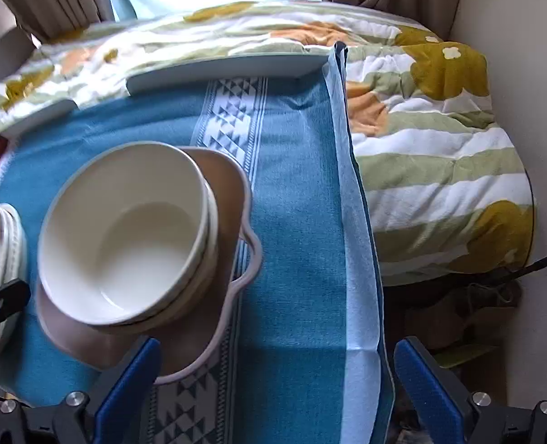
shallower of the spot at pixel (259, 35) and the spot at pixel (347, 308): The spot at pixel (347, 308)
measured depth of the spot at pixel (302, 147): 25 cm
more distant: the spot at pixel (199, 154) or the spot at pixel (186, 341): The spot at pixel (199, 154)
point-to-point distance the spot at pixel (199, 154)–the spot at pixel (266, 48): 55 cm
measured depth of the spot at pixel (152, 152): 16 cm
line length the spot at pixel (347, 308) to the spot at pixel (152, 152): 16 cm
